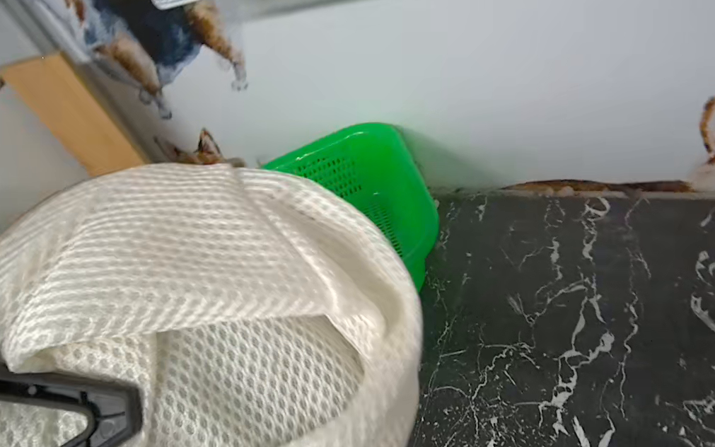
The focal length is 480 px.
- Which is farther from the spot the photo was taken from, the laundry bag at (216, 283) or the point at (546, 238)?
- The point at (546, 238) is the farther one.
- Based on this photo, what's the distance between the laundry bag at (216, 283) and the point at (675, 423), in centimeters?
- ~41 centimeters
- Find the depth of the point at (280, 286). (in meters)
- Maybe 0.18 meters.
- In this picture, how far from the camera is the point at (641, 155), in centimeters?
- Estimated at 56 centimeters.
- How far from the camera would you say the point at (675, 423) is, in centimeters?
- I'd estimate 39 centimeters.
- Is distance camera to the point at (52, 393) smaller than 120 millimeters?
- No
